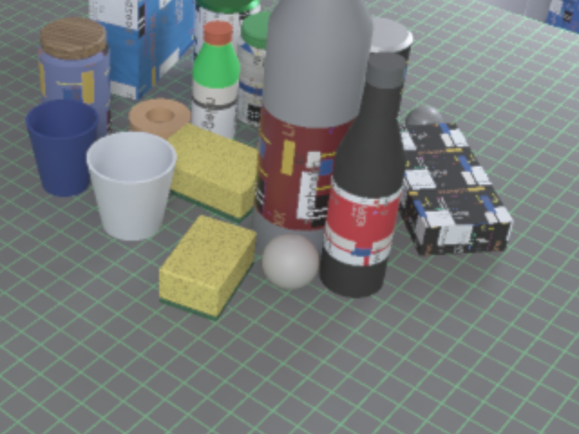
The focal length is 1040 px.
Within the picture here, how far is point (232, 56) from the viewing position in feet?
3.543

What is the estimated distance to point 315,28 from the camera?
864 millimetres

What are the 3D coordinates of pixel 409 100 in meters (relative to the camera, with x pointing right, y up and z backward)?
(0.137, 0.136, -1.256)

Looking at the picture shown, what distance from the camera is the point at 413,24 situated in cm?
140.3

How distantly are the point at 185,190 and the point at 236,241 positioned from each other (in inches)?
4.88

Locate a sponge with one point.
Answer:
[214,172]

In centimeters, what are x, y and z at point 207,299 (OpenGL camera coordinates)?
(-7.2, -7.3, -92.3)

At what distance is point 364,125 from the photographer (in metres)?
0.884

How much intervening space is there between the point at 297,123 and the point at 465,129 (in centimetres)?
35.5

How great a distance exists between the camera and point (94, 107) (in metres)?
1.090

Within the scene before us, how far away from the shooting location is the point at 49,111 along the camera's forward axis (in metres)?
1.057

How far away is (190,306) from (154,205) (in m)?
0.114

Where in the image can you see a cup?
(62, 154)

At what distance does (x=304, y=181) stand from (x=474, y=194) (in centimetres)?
19.5

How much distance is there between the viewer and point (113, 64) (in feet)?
3.923

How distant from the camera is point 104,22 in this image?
1.166 meters

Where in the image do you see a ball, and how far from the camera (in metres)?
(290, 261), 0.946 metres
